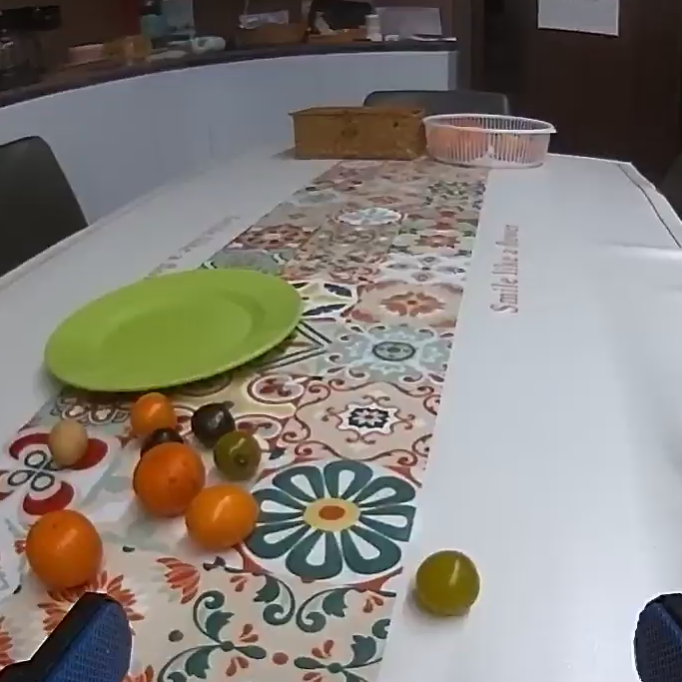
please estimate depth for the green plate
~19.9 inches
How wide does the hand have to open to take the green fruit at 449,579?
~1.1 inches
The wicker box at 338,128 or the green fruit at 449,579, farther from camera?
The wicker box
